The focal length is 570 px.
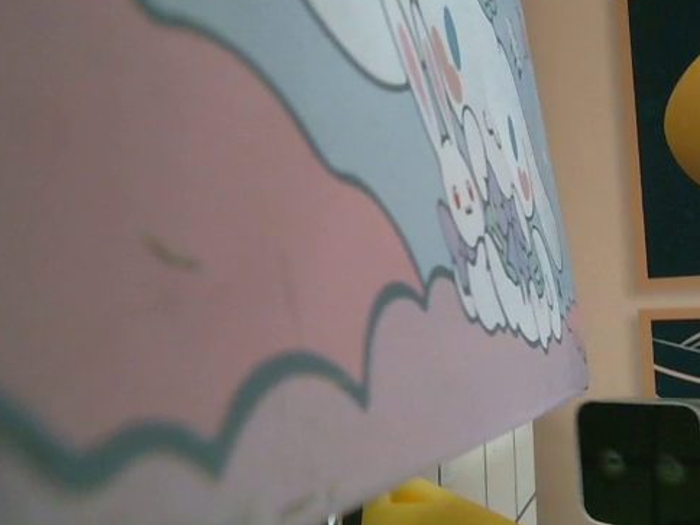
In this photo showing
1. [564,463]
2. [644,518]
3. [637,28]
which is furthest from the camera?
[637,28]

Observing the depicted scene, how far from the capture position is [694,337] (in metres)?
0.566

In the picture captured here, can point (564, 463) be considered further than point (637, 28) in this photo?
No

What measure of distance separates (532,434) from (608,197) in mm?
261

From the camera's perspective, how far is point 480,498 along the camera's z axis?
0.383 meters

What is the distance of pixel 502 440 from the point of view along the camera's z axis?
0.448 meters

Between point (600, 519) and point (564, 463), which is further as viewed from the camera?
point (564, 463)

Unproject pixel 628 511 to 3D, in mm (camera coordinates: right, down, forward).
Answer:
(89, 80, 183)

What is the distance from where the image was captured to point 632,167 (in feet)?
1.999

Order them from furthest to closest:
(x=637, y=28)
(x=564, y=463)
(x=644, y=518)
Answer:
(x=637, y=28) > (x=564, y=463) > (x=644, y=518)

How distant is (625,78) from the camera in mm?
623

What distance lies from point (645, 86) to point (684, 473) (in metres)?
0.545

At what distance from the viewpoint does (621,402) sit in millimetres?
192

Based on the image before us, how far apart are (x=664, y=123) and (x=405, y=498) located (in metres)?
0.636

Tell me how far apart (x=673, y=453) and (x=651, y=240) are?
0.470 meters

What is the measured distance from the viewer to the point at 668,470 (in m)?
0.179

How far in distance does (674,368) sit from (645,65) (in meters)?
0.314

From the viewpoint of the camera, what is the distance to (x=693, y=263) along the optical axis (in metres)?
0.575

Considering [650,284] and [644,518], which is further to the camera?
[650,284]

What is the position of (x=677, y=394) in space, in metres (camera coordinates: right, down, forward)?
(0.322, 0.130, 0.566)

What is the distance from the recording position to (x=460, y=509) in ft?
0.243

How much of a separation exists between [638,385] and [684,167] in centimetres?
22.5

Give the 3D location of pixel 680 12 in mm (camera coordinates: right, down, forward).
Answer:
(340, -257, 609)
